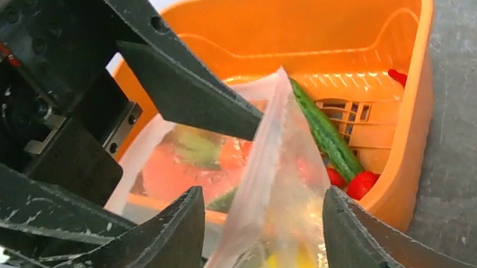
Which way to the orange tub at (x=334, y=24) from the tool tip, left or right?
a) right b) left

a)

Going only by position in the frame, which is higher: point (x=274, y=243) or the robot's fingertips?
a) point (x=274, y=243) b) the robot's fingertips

b)

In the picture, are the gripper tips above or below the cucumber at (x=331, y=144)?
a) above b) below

b)

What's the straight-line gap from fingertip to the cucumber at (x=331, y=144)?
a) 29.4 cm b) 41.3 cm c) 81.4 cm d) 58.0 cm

a)

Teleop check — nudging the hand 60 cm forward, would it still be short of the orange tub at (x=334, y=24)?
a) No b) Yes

a)

